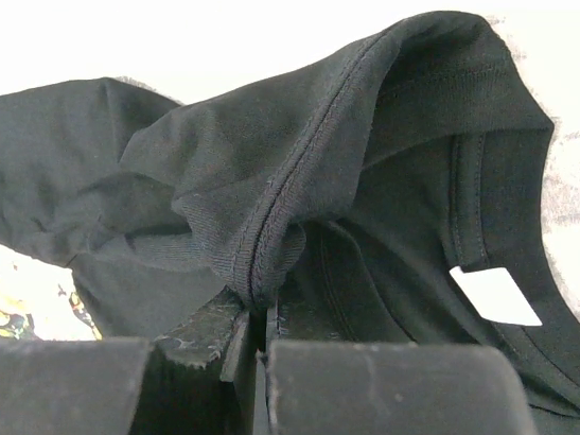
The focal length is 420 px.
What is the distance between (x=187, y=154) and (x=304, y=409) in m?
0.159

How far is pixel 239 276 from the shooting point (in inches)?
4.39

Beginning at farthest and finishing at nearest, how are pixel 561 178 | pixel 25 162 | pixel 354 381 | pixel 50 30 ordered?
1. pixel 25 162
2. pixel 50 30
3. pixel 561 178
4. pixel 354 381

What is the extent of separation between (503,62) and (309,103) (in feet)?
0.224

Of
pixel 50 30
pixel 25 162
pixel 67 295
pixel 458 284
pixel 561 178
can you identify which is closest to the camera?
pixel 561 178

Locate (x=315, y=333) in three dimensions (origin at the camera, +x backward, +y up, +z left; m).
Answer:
(-0.080, -0.022, -0.005)

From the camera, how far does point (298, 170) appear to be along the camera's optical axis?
11.8 cm

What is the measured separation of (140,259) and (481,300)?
0.537 feet

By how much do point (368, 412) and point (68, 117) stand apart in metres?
0.250

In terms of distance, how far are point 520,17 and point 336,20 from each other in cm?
6.4

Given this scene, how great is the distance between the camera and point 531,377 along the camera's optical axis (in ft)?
0.584

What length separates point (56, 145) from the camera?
0.793 feet

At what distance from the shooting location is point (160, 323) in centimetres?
24.6

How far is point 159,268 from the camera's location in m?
0.232

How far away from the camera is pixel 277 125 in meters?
0.164

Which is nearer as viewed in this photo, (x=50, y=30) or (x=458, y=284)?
(x=458, y=284)

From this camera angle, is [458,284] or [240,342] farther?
[458,284]

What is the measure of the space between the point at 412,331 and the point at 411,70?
11.0 centimetres

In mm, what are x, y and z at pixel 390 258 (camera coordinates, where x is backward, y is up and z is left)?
(-178, -17, -43)

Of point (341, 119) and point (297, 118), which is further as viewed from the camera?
point (297, 118)

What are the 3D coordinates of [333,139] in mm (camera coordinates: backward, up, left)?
(-126, 24, -13)

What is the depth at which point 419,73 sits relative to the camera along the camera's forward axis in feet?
0.493

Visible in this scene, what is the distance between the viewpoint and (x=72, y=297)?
29.5 centimetres
